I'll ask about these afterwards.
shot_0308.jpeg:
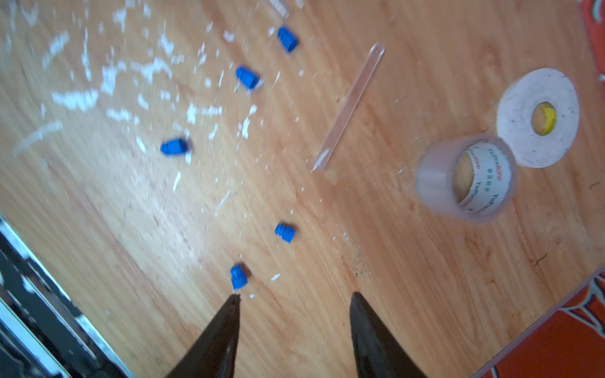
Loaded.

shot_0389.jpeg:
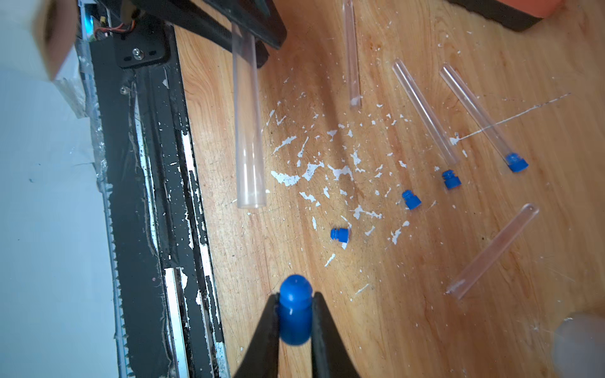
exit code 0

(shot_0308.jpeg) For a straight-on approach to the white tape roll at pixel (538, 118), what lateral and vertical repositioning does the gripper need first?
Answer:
0.33 meters right and 0.03 meters up to line up with the white tape roll at pixel (538, 118).
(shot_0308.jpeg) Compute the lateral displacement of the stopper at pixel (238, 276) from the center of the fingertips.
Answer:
0.07 meters left, approximately.
